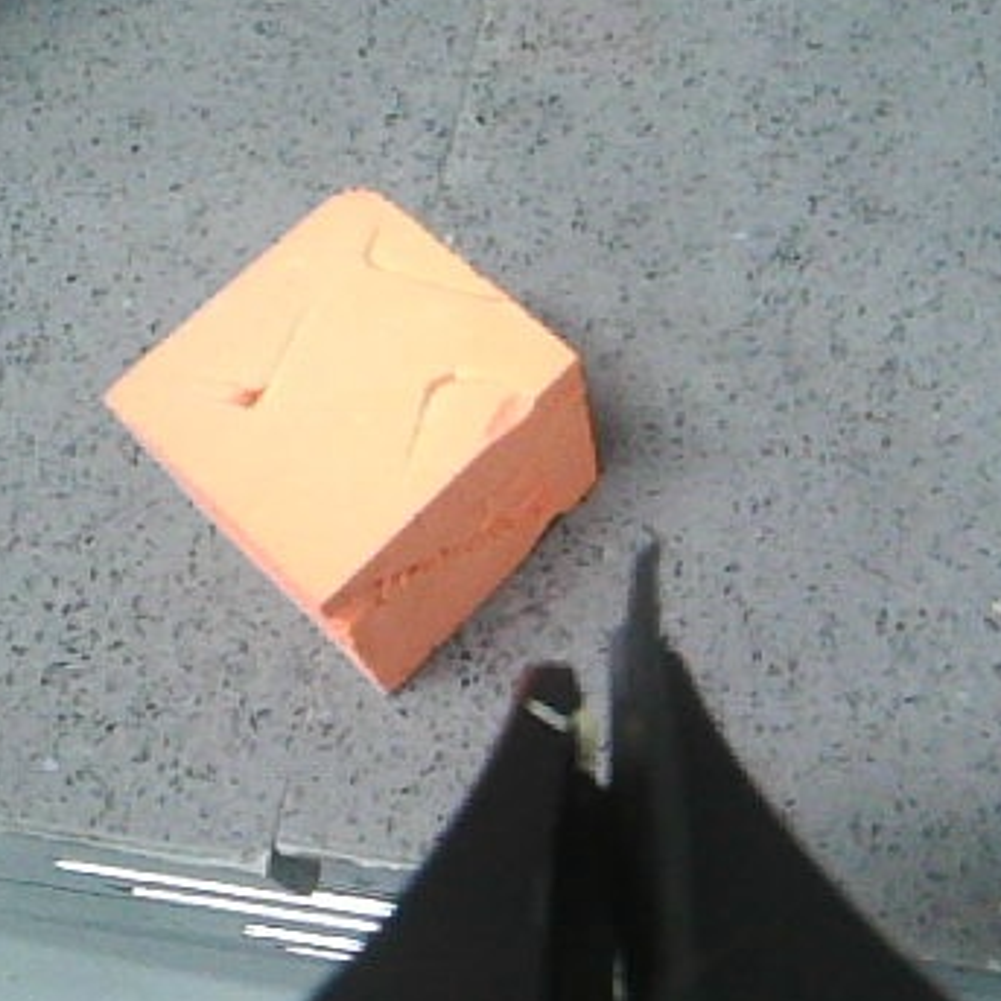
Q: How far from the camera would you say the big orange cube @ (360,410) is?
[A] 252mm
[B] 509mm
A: A
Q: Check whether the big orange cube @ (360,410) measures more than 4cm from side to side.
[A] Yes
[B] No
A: A
